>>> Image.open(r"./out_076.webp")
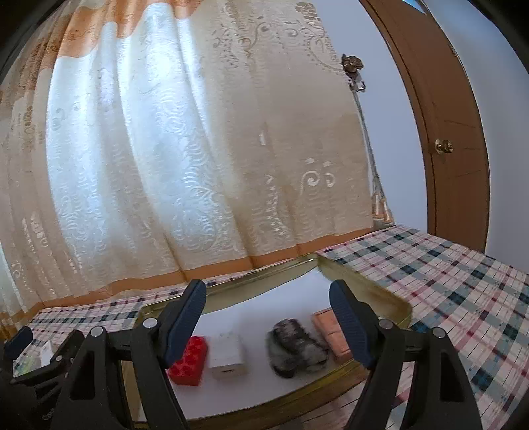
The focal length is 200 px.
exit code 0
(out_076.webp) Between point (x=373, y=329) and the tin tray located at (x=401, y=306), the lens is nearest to point (x=373, y=329).
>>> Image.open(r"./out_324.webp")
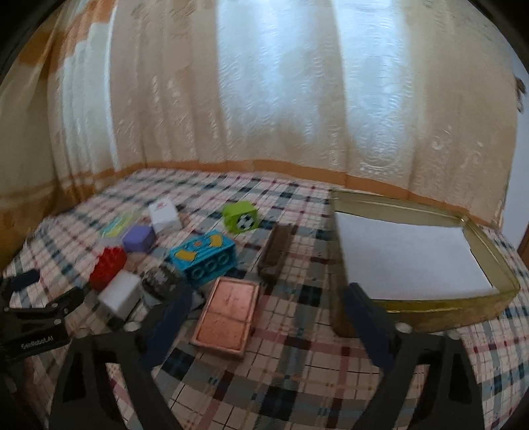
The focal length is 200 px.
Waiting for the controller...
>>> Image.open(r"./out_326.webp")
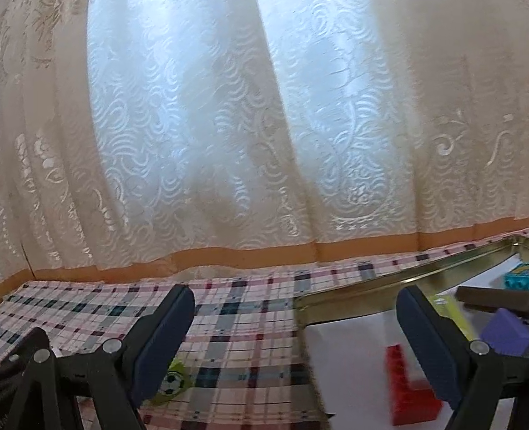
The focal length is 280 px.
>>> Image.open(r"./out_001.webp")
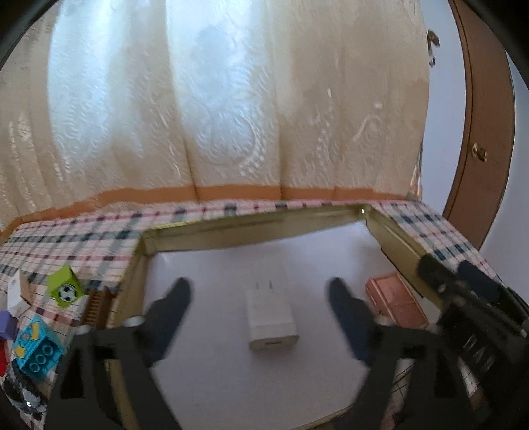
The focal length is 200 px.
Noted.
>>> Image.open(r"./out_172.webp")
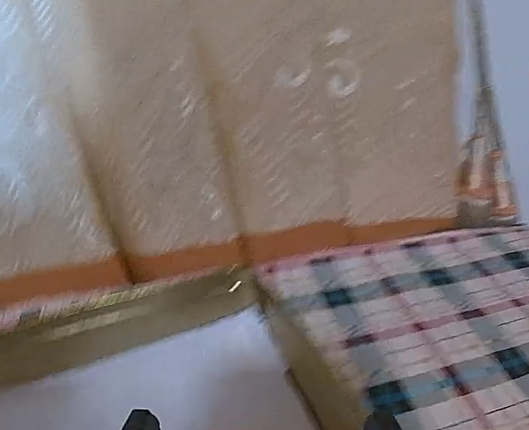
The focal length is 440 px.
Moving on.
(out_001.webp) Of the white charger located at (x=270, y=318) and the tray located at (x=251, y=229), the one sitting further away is the tray.
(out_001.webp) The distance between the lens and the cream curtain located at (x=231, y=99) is 244 millimeters.
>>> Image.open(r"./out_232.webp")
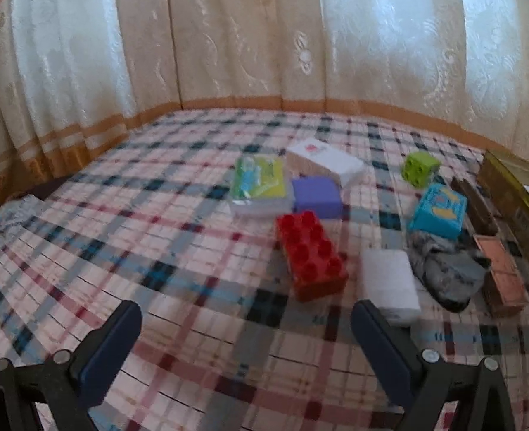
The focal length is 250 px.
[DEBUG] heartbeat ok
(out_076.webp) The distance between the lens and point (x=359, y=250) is 387 millimeters.
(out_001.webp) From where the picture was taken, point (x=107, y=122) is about 254 millimeters away.
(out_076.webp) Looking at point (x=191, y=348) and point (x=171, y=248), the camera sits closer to point (x=191, y=348).
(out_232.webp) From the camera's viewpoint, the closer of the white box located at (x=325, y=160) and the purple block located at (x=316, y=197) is the purple block.
